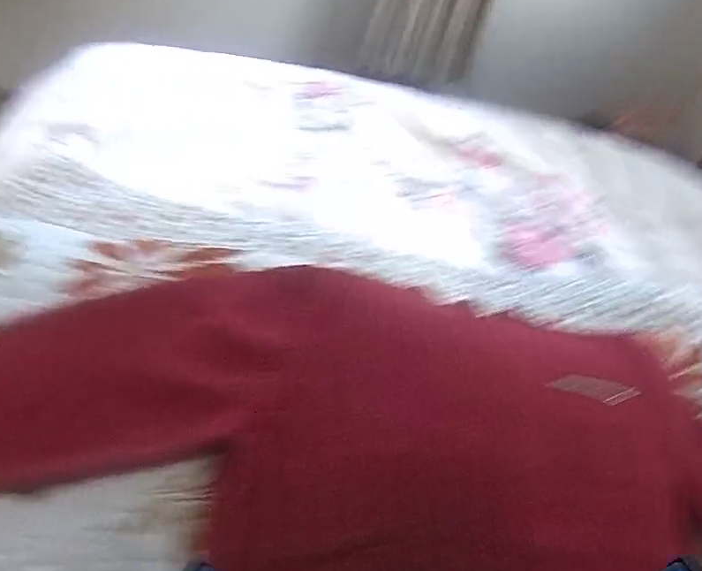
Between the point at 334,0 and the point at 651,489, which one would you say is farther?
the point at 334,0

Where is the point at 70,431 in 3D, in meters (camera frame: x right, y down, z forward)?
(-0.218, 0.098, 0.365)

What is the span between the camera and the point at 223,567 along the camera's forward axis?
0.324 m

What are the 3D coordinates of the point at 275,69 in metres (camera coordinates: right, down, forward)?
(-0.212, -0.574, 1.347)

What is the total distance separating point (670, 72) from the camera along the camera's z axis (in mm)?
1761

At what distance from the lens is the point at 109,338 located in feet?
1.375

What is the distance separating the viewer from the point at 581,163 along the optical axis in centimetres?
121.3

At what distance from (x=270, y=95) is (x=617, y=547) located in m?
1.182

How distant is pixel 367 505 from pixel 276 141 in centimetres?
89.5

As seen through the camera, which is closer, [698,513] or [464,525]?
[464,525]

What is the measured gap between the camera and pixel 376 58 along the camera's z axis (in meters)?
1.808

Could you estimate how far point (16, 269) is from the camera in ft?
1.460

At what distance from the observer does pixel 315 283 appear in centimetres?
50.9

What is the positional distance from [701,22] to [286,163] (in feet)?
5.602

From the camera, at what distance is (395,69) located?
6.029 feet

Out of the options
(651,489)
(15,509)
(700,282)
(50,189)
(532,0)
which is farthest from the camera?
(532,0)

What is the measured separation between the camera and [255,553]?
334 millimetres

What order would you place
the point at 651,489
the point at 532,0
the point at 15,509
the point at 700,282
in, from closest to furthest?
the point at 15,509, the point at 651,489, the point at 700,282, the point at 532,0

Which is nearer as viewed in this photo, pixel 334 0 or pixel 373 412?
pixel 373 412

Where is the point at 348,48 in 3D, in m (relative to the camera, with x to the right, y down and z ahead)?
(-0.039, -0.894, 1.901)

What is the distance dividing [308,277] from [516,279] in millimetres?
355

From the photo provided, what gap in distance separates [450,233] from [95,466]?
29.98 inches

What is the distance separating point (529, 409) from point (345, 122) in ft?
3.000
